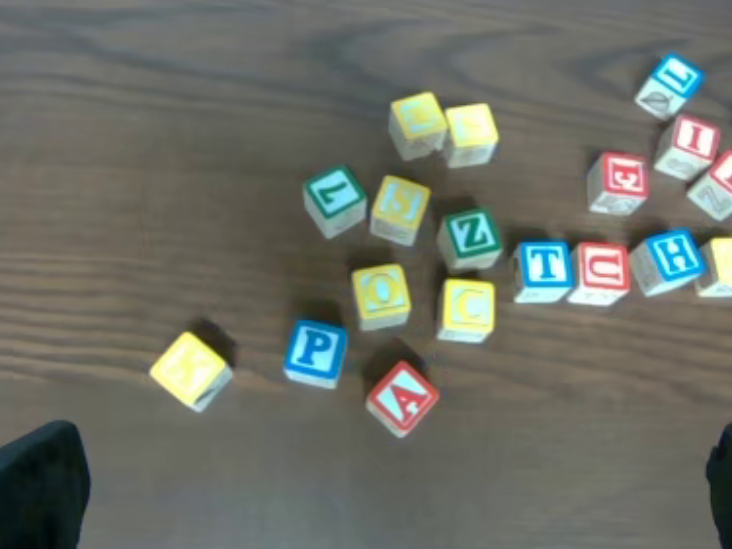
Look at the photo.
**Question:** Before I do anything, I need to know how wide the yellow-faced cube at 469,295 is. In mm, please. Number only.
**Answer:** 32

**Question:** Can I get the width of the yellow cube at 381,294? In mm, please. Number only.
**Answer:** 31

